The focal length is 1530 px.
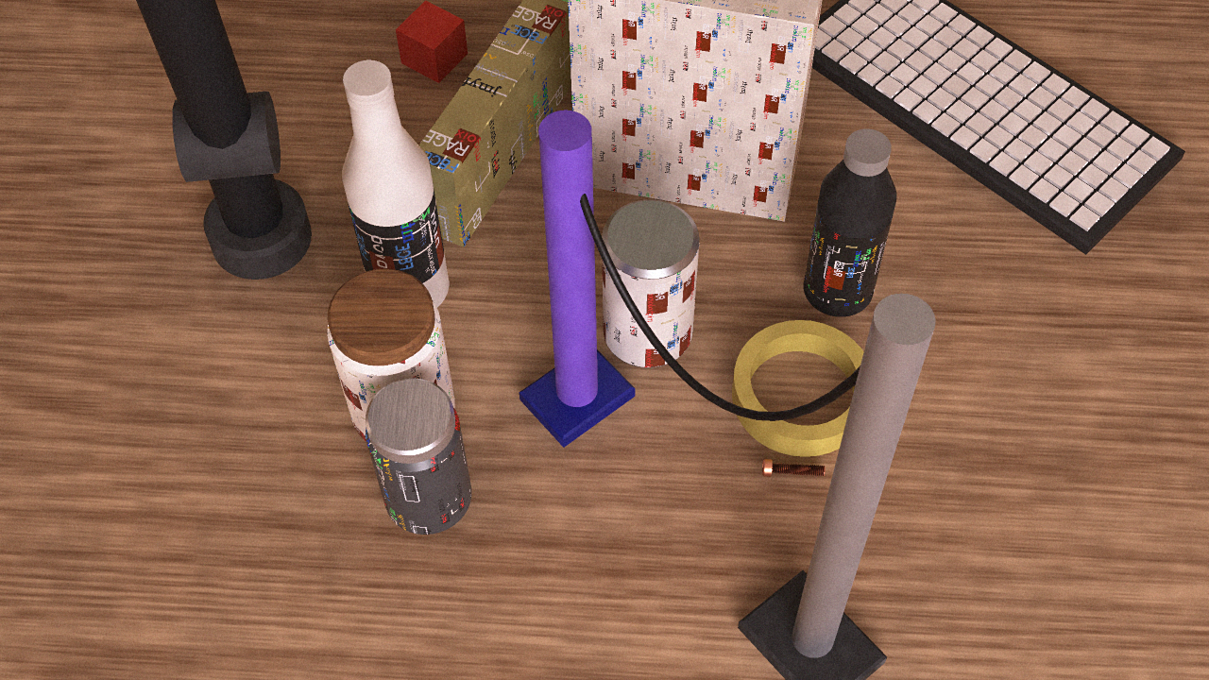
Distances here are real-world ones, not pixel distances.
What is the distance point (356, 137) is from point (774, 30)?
28.5cm

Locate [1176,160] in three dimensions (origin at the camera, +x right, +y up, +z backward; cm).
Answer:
(44.9, 14.1, -120.2)

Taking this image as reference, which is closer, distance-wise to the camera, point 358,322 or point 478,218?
point 358,322

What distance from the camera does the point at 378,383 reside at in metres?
0.997

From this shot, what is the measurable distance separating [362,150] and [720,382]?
1.007 ft

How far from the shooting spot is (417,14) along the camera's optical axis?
125.5 cm

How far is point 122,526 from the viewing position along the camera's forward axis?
1053 millimetres

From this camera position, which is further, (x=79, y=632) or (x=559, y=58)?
(x=559, y=58)

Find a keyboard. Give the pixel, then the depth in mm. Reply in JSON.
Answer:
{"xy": [995, 112], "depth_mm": 1223}

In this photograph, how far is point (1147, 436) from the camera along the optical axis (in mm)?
1084

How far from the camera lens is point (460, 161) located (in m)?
1.106

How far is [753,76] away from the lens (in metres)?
1.060

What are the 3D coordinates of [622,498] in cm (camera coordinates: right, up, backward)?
(1.3, -11.0, -106.2)

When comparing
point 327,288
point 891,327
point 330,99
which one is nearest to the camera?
point 891,327

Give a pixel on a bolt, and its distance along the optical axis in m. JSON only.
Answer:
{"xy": [791, 468], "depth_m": 1.063}

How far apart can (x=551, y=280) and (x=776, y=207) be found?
10.85 inches

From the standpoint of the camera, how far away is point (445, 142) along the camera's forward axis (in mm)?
1116

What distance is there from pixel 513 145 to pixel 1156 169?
50.2 centimetres

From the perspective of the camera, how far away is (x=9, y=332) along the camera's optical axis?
44.84 inches
